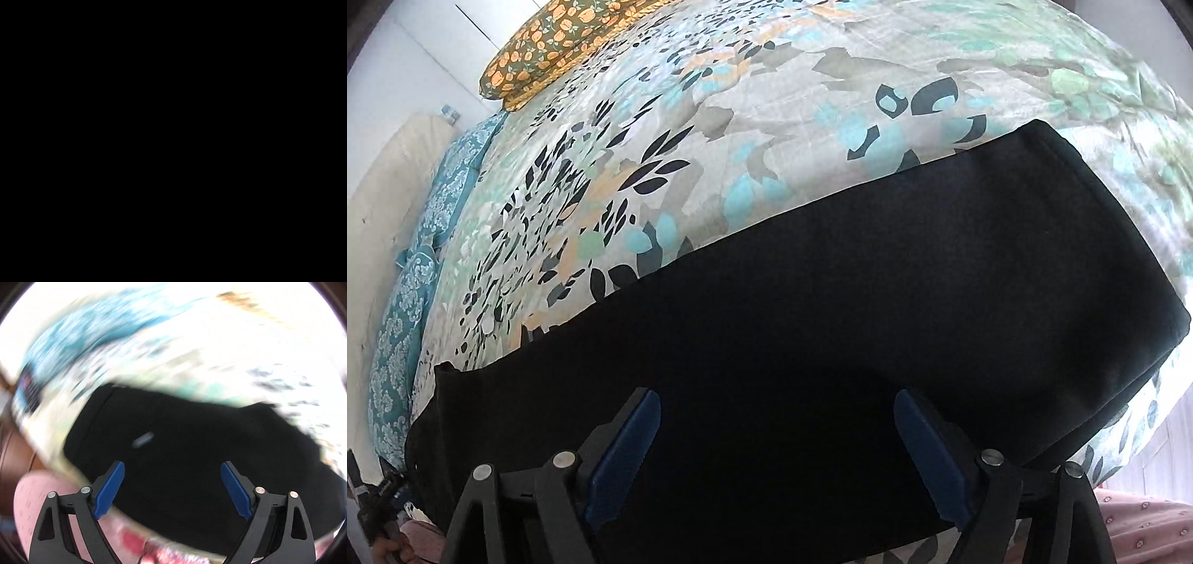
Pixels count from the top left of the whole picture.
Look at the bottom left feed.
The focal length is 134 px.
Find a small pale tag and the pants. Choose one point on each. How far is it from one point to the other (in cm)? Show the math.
Small pale tag: at (143, 439), depth ~ 18.5 cm
Pants: at (184, 433), depth ~ 18.9 cm
Gap in the image plane ~ 5.8 cm
Depth gap = 18.9 - 18.5 = 0.4 cm
Distance = sqrt(gap in the image plane**2 + depth gap**2) = sqrt(5.8**2 + 0.4**2) = 5.8 cm
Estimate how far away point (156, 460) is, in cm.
17.2
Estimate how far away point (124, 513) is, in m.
0.140
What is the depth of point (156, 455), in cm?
17.5
